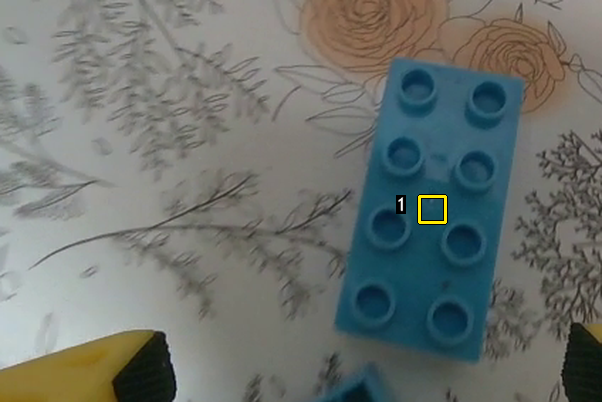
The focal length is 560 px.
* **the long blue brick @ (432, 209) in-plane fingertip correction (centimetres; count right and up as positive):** +1.4, +0.7
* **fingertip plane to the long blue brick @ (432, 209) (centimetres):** 3.4
